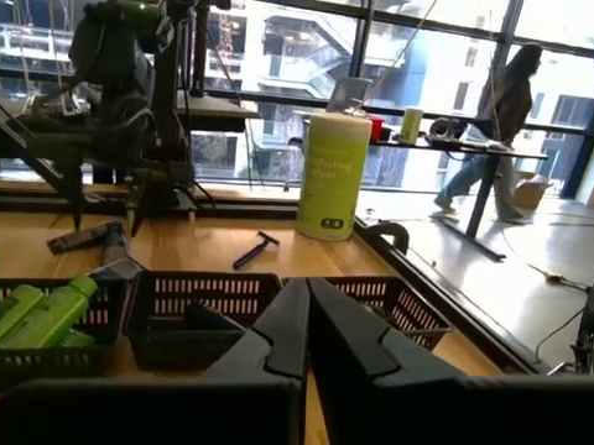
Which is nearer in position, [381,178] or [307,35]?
[307,35]

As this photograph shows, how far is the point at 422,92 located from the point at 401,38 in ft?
1.742

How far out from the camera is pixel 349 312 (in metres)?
0.082

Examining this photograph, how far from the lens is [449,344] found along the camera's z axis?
468mm

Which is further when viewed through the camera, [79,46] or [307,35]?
[307,35]

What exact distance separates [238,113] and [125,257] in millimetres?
783

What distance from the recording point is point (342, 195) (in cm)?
68.6

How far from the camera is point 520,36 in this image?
398.8 centimetres

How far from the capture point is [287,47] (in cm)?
347.3

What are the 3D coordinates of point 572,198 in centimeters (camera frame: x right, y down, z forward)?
(339.1, -29.7, 511.9)

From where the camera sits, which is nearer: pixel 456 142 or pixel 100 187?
pixel 100 187

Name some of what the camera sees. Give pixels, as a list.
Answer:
- person (504, 111)

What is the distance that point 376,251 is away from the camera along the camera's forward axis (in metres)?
0.704

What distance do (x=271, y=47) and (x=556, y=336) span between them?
2922mm

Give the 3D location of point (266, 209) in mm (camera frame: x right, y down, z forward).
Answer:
(-60, -25, 780)

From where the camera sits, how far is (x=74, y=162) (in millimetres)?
437

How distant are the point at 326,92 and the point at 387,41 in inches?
28.00

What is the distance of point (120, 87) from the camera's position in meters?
0.426
